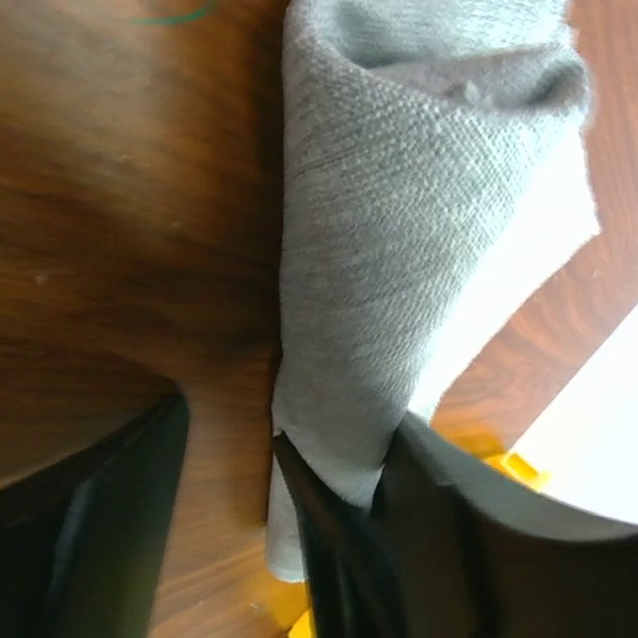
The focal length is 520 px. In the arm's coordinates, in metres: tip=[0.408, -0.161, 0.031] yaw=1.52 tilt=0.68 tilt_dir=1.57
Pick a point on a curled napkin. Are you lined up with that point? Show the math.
Curled napkin: at (439, 196)
Spot straight below the gripper: (242, 366)
Offset right in the image ≈ 0.024 m
Offset up in the image ≈ 0.070 m
Image right, in the arm's axes = (cos(yaw), sin(yaw)) = (cos(1.52), sin(1.52)) = (0.051, 0.999)
Image up, in the arm's axes = (-sin(yaw), cos(yaw)) = (-0.999, 0.051)
Move = offset right × image right + offset up × image up = 0.024 × (0.051, 0.999) + 0.070 × (-0.999, 0.051) = (-0.069, 0.028) m
Goal = tip + move = (0.408, -0.161) + (-0.069, 0.028) = (0.339, -0.133) m
Length of the move = √((-0.069)² + 0.028²) = 0.074 m
Lined up (within 0.02 m)? 0.074 ≥ 0.02, so no
